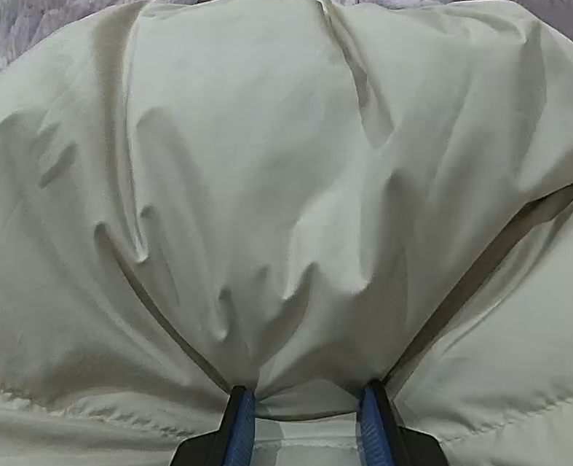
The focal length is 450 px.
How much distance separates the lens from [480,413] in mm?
102

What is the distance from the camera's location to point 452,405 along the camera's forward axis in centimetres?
10.6

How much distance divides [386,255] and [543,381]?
0.174ft

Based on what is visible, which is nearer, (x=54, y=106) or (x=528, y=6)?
(x=54, y=106)

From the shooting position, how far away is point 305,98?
0.356 feet

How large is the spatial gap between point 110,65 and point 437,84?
0.317 ft

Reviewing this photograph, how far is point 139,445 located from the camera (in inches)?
4.35

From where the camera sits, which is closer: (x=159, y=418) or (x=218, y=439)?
(x=218, y=439)

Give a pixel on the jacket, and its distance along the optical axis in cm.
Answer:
[309,182], 10.6 cm

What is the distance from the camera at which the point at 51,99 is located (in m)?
0.120

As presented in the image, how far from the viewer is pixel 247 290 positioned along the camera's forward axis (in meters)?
0.105

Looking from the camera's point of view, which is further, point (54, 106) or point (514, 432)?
point (54, 106)

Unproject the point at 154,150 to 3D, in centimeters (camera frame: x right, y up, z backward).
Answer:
(-3.4, 2.2, -11.2)

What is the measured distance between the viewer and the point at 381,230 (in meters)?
0.100

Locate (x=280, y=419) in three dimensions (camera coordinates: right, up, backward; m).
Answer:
(-0.002, -0.052, -0.119)

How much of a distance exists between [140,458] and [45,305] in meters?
0.050

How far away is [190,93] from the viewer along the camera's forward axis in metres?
0.116

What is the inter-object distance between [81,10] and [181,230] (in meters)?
0.370
